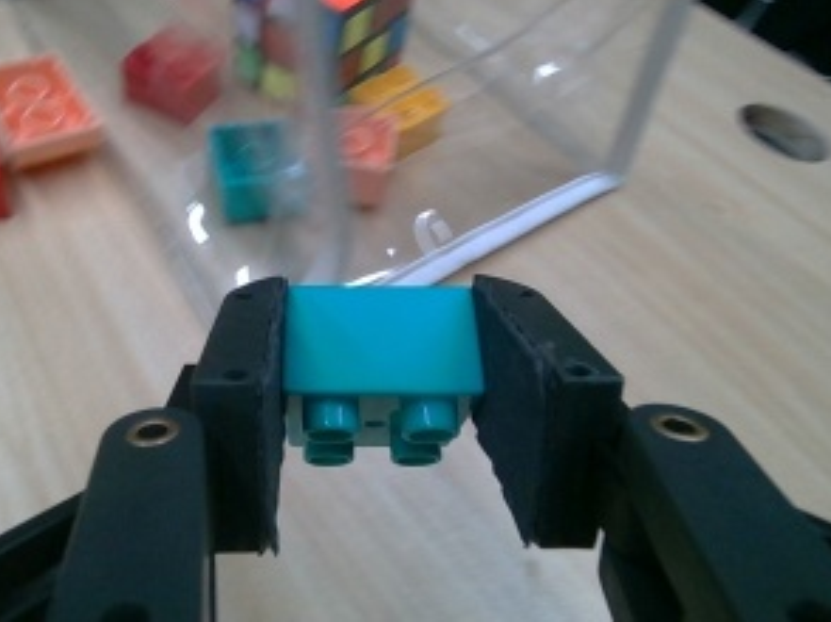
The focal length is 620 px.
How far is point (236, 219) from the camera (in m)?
0.226
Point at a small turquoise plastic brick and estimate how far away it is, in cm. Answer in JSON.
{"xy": [382, 383], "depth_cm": 9.0}
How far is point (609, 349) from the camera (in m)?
0.225
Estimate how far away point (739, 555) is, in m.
0.050
